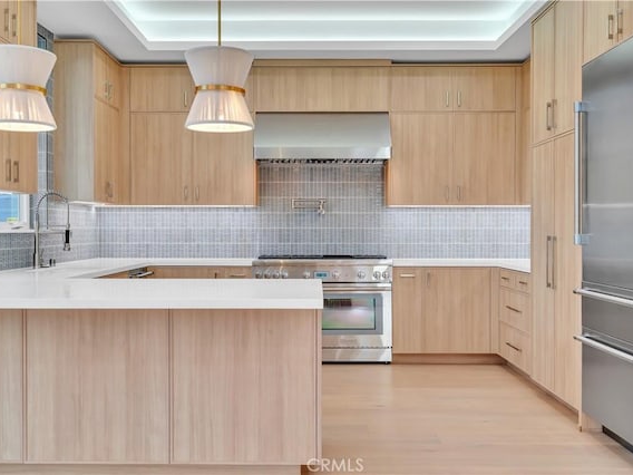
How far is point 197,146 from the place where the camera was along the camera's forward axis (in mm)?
5249

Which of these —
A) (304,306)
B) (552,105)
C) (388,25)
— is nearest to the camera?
(304,306)

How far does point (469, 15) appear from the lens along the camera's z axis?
15.6 feet

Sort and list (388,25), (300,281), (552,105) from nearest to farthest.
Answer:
(300,281)
(552,105)
(388,25)

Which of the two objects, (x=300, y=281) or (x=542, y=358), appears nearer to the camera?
(x=300, y=281)

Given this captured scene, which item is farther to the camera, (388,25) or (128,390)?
(388,25)

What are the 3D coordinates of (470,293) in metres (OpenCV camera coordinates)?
(1.33, 0.49, 5.01)

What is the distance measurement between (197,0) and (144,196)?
1.80 m

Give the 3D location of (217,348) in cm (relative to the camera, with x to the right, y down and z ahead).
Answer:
(-44, 50, 258)

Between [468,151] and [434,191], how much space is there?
1.57 ft

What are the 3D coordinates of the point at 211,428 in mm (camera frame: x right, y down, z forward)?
(-473, 857, 2583)

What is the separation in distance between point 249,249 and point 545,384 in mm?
2913

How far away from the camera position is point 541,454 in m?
3.03

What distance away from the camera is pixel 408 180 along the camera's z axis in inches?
208

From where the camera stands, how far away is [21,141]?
3.34 meters

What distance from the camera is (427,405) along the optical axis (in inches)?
152

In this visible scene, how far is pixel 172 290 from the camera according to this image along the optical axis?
8.24ft

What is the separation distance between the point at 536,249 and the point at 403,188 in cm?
157

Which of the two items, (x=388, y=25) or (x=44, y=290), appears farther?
(x=388, y=25)

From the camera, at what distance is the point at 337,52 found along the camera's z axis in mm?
5004

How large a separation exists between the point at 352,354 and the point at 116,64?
3298 mm

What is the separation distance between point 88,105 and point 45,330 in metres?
2.56

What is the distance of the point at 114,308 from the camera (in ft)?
7.42
